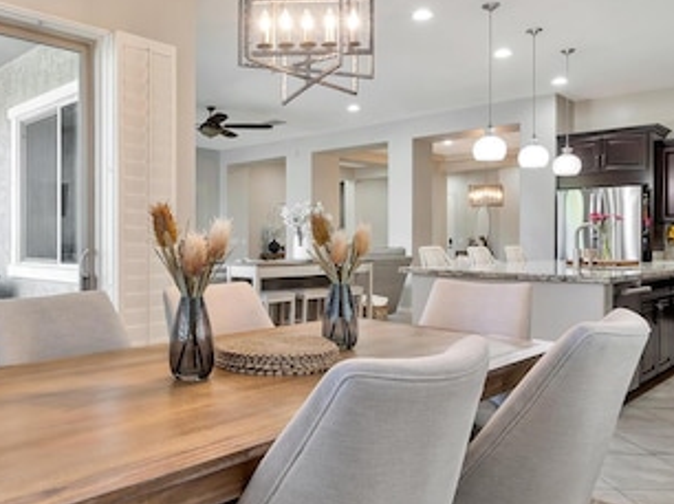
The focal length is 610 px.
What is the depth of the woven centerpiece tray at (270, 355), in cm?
176.5
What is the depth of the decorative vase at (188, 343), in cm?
165.4
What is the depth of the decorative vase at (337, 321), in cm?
201.8
